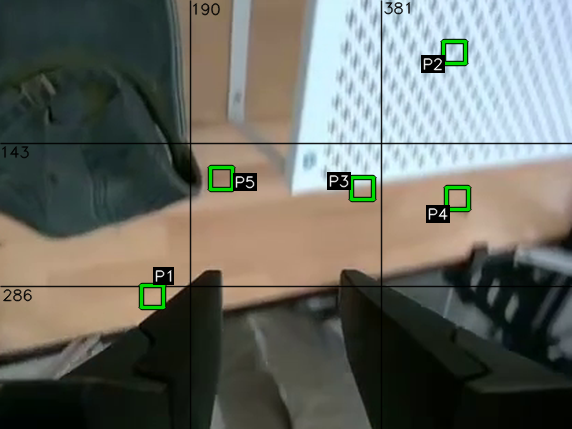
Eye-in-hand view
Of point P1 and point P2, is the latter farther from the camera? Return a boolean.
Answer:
False
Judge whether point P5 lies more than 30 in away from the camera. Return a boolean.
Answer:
False
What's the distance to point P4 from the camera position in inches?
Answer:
24.1 in.
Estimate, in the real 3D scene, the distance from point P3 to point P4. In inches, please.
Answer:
6.4 in.
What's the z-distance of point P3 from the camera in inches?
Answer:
20.6 in.
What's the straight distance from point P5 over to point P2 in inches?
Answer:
9.0 in.
